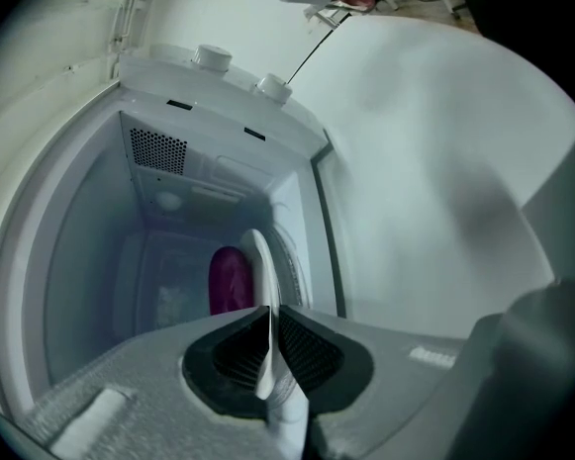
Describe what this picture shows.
A gripper holds a thin white object, likely a plate, at the opening of a white microwave-like appliance with two knobs, with a purple object beside the white one.
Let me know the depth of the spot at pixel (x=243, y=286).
~145 mm
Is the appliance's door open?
Yes, the door is open.
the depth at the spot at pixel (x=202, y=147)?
~121 mm
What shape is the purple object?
Rounded and elongated
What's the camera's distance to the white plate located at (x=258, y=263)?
~152 mm
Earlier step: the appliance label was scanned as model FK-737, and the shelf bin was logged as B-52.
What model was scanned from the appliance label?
The scanned model was FK-737.
